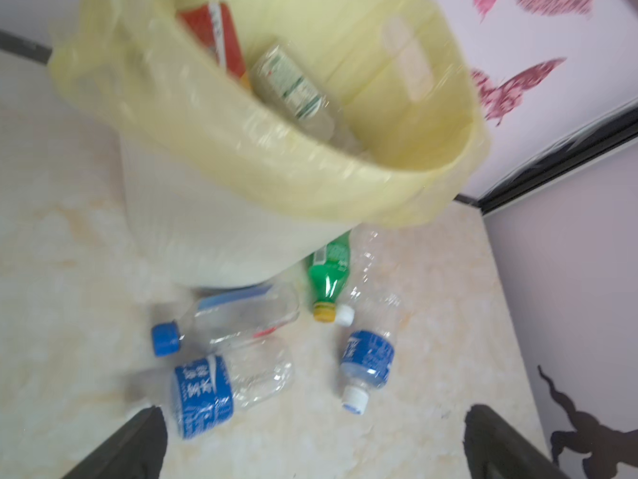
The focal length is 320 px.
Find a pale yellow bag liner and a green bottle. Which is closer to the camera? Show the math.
Pale yellow bag liner: at (134, 70), depth ≈ 13.9 cm
Green bottle: at (327, 270), depth ≈ 43.4 cm
Depths: 13.9 < 43.4
Answer: pale yellow bag liner
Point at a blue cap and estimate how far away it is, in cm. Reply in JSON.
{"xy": [165, 332], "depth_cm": 32.0}
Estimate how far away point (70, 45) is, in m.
0.15
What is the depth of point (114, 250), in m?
0.36
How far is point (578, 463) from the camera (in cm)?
62.0
